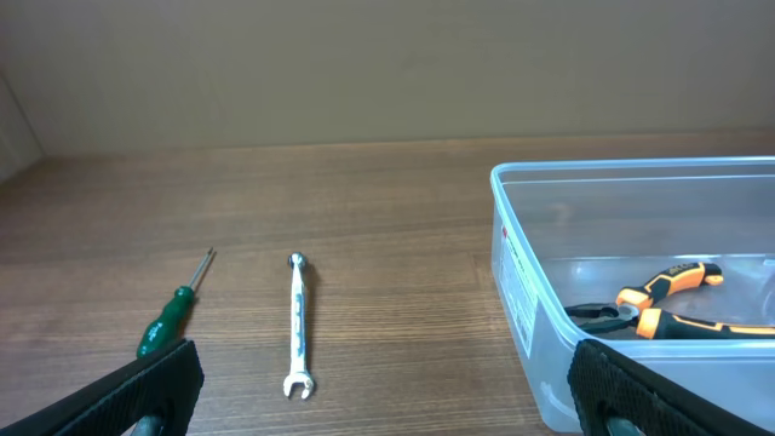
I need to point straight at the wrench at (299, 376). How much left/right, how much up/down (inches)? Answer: left: 2.4, down: 5.6
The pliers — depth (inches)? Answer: 11.4
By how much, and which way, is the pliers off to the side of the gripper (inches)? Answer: right: 7.1
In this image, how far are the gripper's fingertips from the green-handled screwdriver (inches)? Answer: 10.5
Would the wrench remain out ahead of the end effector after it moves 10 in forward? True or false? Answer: false
